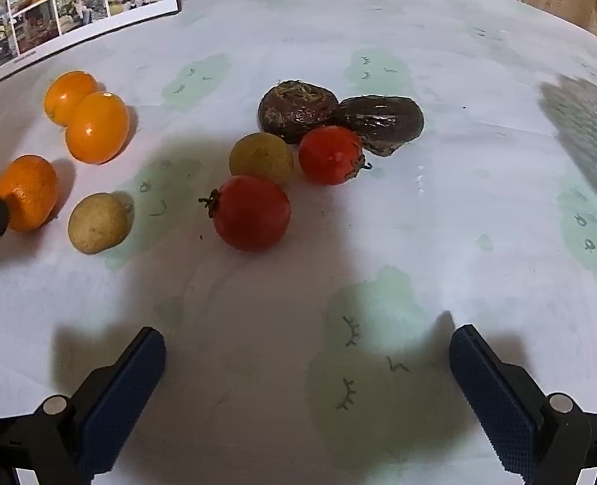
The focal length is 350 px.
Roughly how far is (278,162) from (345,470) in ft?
0.380

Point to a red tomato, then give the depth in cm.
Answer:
[251,213], 12.2 cm

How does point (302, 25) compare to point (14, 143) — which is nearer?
point (14, 143)

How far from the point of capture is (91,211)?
125mm

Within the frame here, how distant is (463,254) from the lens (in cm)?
13.1

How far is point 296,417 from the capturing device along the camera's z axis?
0.102m

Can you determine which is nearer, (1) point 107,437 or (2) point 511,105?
(1) point 107,437

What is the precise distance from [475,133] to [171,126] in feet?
0.571

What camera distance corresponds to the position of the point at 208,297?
126 mm

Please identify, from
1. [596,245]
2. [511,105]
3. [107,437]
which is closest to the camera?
[107,437]

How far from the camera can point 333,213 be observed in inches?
5.71

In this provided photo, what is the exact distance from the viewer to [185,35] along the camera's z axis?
0.867ft

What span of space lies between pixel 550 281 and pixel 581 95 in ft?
0.710

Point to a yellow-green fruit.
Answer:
[261,156]

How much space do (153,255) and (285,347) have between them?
67 mm

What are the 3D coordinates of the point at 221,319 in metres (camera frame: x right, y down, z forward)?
(-0.028, 0.027, 0.121)

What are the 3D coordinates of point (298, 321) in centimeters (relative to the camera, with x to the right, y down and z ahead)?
(0.0, 2.7, 12.0)

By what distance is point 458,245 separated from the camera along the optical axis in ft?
0.437

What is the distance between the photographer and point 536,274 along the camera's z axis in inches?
4.86
